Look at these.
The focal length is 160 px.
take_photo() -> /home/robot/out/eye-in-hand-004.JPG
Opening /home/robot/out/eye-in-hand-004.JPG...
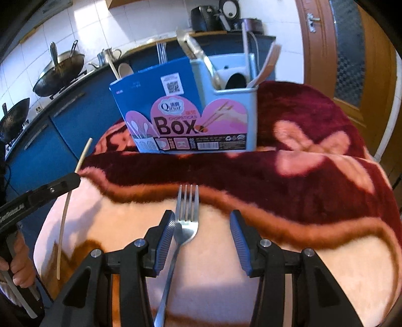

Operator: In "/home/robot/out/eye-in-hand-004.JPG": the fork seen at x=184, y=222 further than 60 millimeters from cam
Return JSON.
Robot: {"estimate": true}
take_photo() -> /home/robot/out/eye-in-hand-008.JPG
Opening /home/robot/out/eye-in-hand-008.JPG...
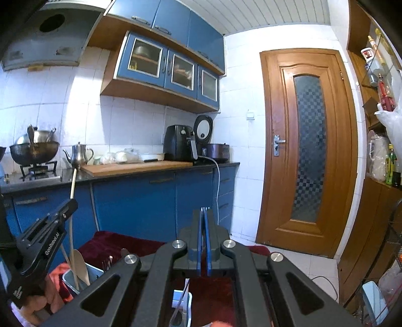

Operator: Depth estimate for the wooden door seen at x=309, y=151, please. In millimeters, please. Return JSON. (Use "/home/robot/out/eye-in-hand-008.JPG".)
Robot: {"estimate_mm": 1031}
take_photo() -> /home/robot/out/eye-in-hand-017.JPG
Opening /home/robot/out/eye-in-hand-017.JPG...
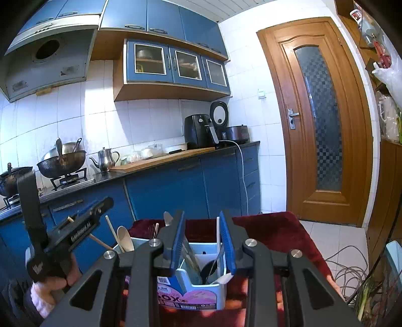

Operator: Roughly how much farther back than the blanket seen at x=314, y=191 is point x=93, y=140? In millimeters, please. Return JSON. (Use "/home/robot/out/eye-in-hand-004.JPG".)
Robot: {"estimate_mm": 395}
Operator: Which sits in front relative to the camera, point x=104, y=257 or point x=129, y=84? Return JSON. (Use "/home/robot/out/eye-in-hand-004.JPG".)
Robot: {"estimate": "point x=104, y=257"}
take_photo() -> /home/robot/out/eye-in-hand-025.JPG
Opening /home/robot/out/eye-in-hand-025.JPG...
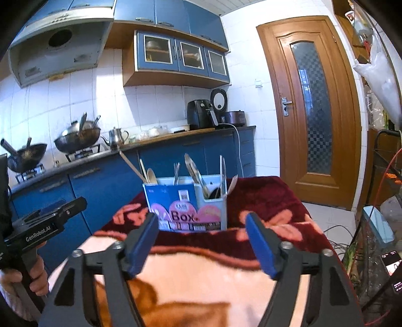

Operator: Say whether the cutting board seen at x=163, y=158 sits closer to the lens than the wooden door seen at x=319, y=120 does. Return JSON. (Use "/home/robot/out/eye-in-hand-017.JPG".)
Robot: {"estimate": true}
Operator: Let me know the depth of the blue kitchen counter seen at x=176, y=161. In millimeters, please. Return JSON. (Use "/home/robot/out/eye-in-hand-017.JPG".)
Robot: {"estimate_mm": 807}
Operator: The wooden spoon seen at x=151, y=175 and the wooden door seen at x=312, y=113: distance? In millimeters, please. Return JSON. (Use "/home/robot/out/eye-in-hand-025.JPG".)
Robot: {"estimate_mm": 1419}
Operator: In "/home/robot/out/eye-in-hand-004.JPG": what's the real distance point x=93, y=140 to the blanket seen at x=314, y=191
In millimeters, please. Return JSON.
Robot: {"estimate_mm": 704}
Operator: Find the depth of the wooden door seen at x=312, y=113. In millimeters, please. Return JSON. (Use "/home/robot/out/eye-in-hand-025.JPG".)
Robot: {"estimate_mm": 1046}
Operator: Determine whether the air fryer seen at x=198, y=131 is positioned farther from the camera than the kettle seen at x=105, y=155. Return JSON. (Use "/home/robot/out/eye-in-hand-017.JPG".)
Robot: {"estimate": true}
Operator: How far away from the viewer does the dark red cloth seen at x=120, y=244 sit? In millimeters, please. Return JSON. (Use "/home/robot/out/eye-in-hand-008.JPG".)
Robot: {"estimate_mm": 404}
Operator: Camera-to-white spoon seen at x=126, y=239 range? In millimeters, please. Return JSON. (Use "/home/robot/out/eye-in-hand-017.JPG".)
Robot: {"estimate_mm": 252}
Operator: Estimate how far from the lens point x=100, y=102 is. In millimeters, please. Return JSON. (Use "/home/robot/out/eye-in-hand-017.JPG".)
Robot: {"estimate_mm": 891}
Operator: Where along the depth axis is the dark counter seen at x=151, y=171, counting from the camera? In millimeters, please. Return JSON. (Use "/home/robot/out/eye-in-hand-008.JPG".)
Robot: {"estimate_mm": 707}
